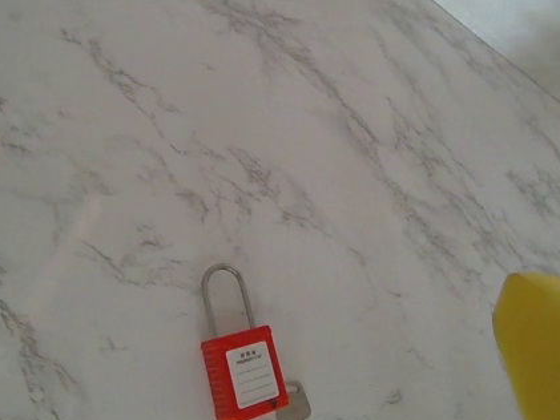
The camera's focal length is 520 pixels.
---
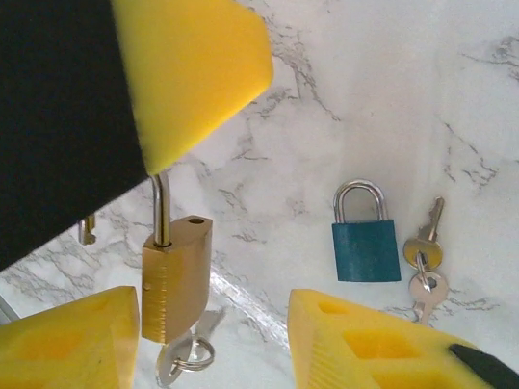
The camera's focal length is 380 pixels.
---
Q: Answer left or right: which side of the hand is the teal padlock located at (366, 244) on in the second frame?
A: Right.
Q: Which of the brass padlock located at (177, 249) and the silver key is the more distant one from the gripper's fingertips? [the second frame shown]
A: The silver key.
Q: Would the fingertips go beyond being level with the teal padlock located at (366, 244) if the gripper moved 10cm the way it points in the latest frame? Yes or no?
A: Yes.
